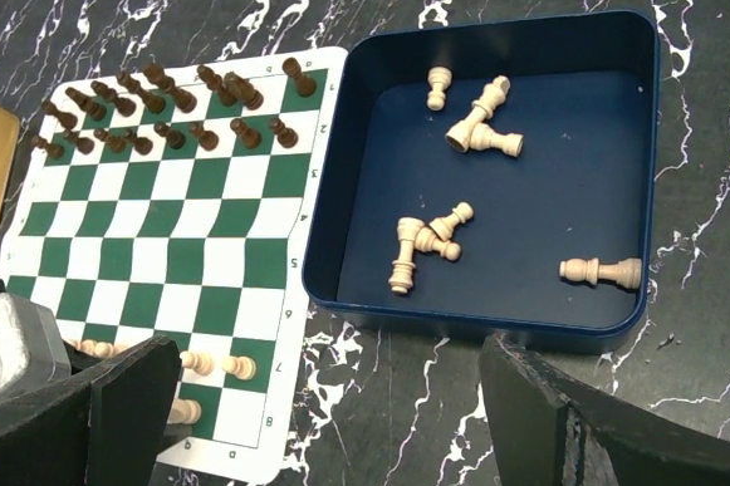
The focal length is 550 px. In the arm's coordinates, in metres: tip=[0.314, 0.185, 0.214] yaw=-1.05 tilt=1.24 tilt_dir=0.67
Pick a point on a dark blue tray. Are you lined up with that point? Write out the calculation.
Dark blue tray: pixel (562, 200)
Where the gripper would land if it went straight down: (466, 415)
Gap right in the image ≈ 0.070 m
Gap up in the image ≈ 0.126 m
Image right, in the arm's axes = (cos(yaw), sin(yaw)) = (cos(-1.05), sin(-1.05)) = (0.498, -0.867)
Image up, in the arm's axes = (-sin(yaw), cos(yaw)) = (0.867, 0.498)
Move = gap right × image right + gap up × image up = 0.070 × (0.498, -0.867) + 0.126 × (0.867, 0.498) = (0.144, 0.002) m
New position = tip + move = (0.314, 0.185) + (0.144, 0.002) = (0.458, 0.187) m
Distance to move = √(0.144² + 0.002²) = 0.144 m
Lined up (within 0.02 m)? 0.144 ≥ 0.02, so no
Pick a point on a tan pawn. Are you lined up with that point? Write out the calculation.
Tan pawn: pixel (581, 269)
Where the gripper would land if it went straight down: (466, 415)
Gap right in the image ≈ 0.074 m
Gap up in the image ≈ 0.075 m
Image right, in the arm's axes = (cos(yaw), sin(yaw)) = (cos(-1.05), sin(-1.05)) = (0.498, -0.867)
Image up, in the arm's axes = (-sin(yaw), cos(yaw)) = (0.867, 0.498)
Move = gap right × image right + gap up × image up = 0.074 × (0.498, -0.867) + 0.075 × (0.867, 0.498) = (0.102, -0.027) m
New position = tip + move = (0.314, 0.185) + (0.102, -0.027) = (0.416, 0.158) m
Distance to move = √(0.102² + (-0.027)²) = 0.106 m
Lined up (within 0.02 m)? 0.106 ≥ 0.02, so no
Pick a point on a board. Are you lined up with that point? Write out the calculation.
Board: pixel (155, 240)
Where the gripper would land if it went straight down: (466, 415)
Gap right in the image ≈ -0.239 m
Gap up in the image ≈ 0.150 m
Image right, in the arm's axes = (cos(yaw), sin(yaw)) = (cos(-1.05), sin(-1.05)) = (0.498, -0.867)
Image up, in the arm's axes = (-sin(yaw), cos(yaw)) = (0.867, 0.498)
Move = gap right × image right + gap up × image up = -0.239 × (0.498, -0.867) + 0.150 × (0.867, 0.498) = (0.011, 0.282) m
New position = tip + move = (0.314, 0.185) + (0.011, 0.282) = (0.325, 0.467) m
Distance to move = √(0.011² + 0.282²) = 0.282 m
Lined up (within 0.02 m)? 0.282 ≥ 0.02, so no
